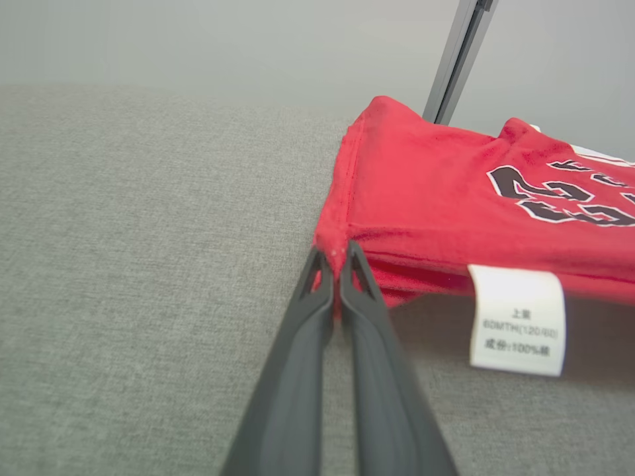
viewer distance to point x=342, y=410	13.4 cm.
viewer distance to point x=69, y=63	67.9 cm.
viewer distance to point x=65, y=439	12.3 cm.
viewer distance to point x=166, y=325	15.5 cm.
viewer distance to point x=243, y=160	26.0 cm.
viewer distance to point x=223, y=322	15.7 cm.
